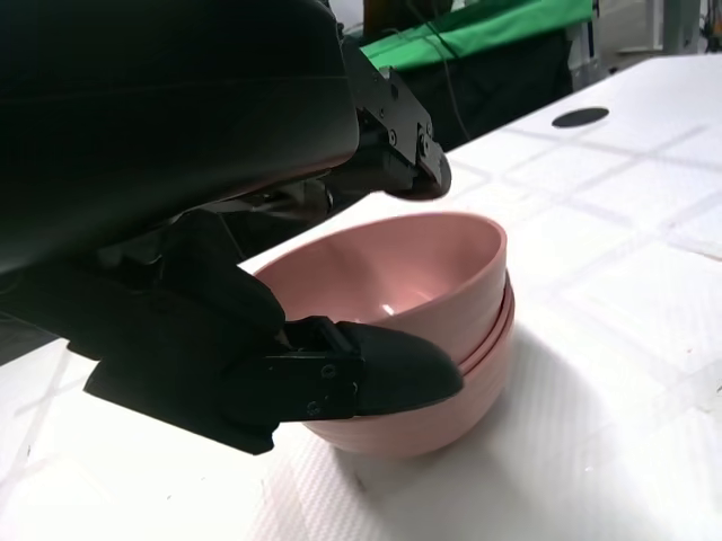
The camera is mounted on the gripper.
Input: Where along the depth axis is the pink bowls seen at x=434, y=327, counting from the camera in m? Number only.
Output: 0.156
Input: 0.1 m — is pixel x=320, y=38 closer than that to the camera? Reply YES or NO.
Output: YES
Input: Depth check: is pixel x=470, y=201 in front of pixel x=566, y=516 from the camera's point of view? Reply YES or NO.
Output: NO
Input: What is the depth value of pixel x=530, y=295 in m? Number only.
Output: 0.282
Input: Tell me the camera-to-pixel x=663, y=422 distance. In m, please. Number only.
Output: 0.185
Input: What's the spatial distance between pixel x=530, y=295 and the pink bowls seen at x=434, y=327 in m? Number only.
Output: 0.150
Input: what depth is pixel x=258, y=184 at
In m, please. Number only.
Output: 0.076
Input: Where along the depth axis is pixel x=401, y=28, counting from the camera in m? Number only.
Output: 1.040
